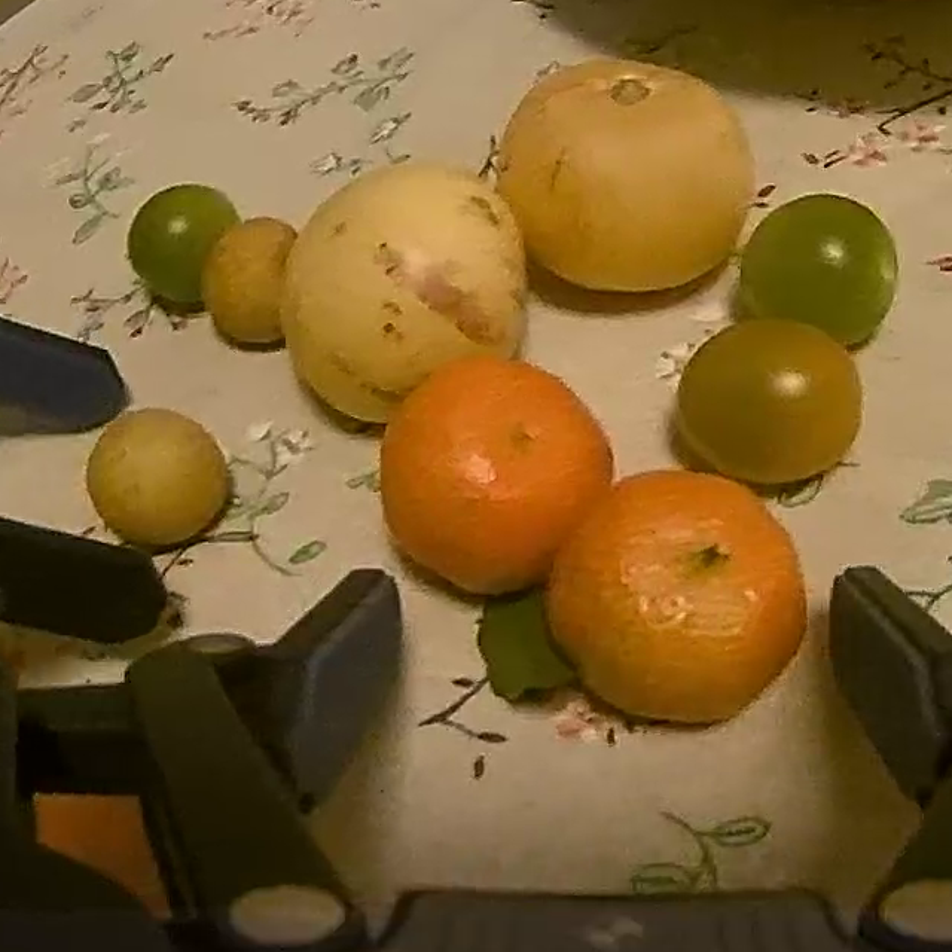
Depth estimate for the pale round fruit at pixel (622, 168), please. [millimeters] Approximately 205 millimeters.
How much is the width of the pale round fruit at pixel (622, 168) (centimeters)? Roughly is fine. Around 5 centimeters across.
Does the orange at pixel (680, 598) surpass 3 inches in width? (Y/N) N
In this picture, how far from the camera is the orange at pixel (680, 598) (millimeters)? Its depth is about 151 millimeters.
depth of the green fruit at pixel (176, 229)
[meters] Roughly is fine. 0.24 meters or so.
